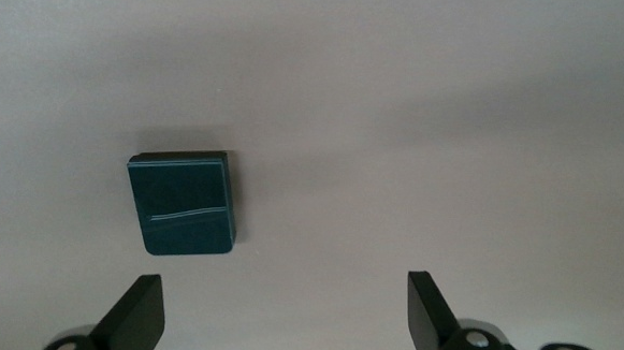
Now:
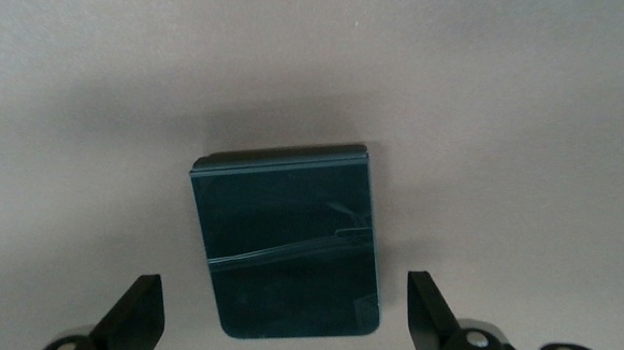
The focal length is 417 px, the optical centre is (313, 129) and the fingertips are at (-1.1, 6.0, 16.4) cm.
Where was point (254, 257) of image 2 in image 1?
[169, 217]
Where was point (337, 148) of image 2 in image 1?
[214, 154]
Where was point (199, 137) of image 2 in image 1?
[132, 143]
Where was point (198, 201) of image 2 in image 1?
[132, 181]
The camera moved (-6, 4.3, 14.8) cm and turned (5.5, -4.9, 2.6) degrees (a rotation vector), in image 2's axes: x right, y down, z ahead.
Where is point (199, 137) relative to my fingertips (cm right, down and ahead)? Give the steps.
Same point in image 1: (132, 143)
Lens distortion: small
Without the rotation = (132, 143) rotated by (-5.5, 4.9, -2.6) degrees = (173, 189)
Parallax in y = 189 − 137 = 52 px
Pixels from centre = 189 − 129 = 60 px
Depth = (focal length × move down − pixels from centre × move ahead) ÷ parallax = (417 × 4.3 − 60 × 14.8) ÷ 52 = (1793.1 − 888) ÷ 52 = 905.1 ÷ 52 = 17.4 cm
Right of the camera = (x − centre x) × depth ÷ focal length = (199 − 313) × 17.4 ÷ 417 = -4.8 cm
Down from the camera = (y − centre y) × depth ÷ focal length = (137 − 129) × 17.4 ÷ 417 = 0.3 cm
From the fingertips = (right, down, depth) − fingertips = (-4.8, 0.3, 17.4) − (-1.1, 6.0, 16.4) = (-3.7, -5.7, 1.0) cm
Would closing now pinch that exact spot? no
